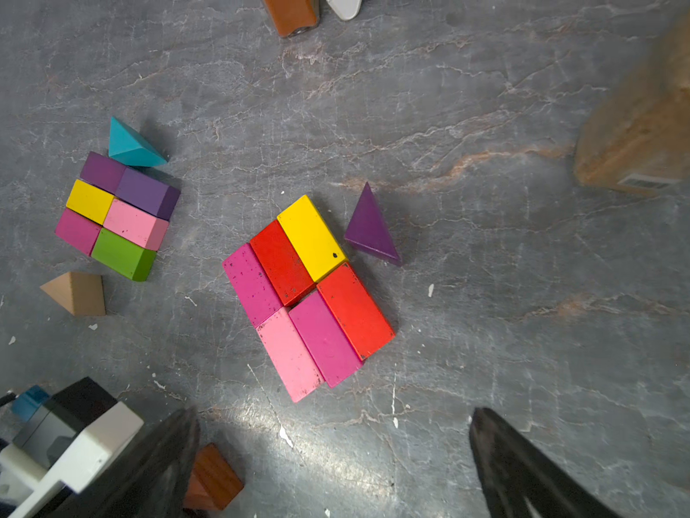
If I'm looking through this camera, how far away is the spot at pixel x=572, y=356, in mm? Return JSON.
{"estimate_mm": 188}
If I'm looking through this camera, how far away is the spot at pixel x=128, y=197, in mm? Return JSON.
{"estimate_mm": 273}
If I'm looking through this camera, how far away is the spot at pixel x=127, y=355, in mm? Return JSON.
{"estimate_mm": 264}
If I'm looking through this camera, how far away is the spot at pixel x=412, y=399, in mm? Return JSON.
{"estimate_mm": 205}
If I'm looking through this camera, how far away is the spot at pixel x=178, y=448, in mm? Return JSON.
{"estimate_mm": 82}
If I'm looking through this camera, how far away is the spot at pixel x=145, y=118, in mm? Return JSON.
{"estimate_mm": 304}
